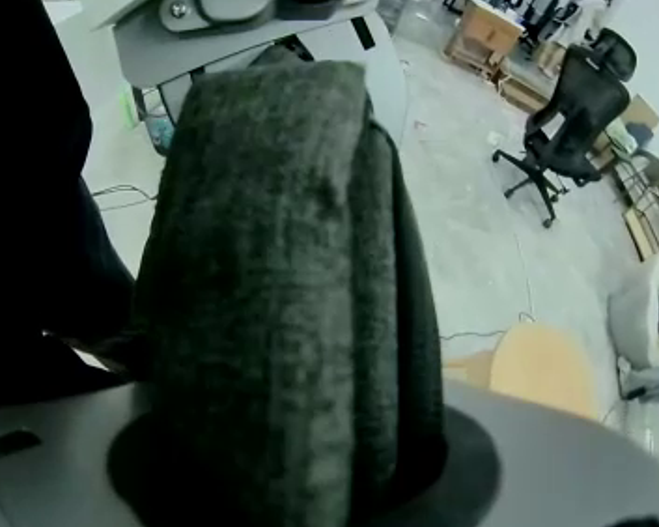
Let me know the depth of the spot at pixel (490, 96). Use m. Reply in plain English. About 2.41 metres from the camera.
how far apart the spot at pixel (527, 101) and the spot at pixel (560, 98)
Use m. Reply in plain English. Looks like 1.95 metres.
I want to know how far the spot at pixel (452, 339) is from the camera. Use m. Reply in plain English. I'd say 1.17 metres.
So how far away from us is the spot at pixel (445, 275) in this picture? Use m. Reply in plain English. The depth is 1.29 metres.
If I'm looking through this camera, how far away is the spot at pixel (560, 98)? Use m. Reply in plain English. Maybe 1.20 metres.
Let me know the depth of the spot at pixel (126, 195). Use m. Reply in plain English. Maybe 1.03 metres.
